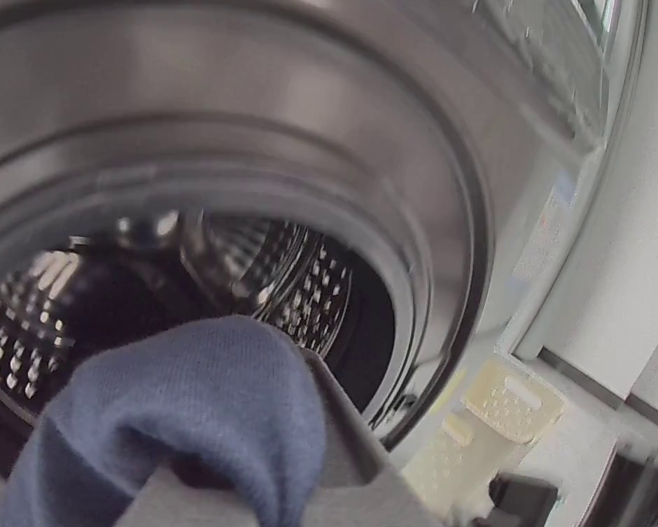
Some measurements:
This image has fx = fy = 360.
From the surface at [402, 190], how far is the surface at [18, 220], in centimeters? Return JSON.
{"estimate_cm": 18.9}
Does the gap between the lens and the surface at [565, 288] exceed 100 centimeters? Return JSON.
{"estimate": true}
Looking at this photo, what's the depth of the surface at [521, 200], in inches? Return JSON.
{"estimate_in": 10.7}
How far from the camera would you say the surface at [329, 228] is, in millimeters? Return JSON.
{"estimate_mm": 181}
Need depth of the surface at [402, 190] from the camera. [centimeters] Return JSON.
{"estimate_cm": 20.6}
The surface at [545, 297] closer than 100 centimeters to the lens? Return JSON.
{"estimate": false}
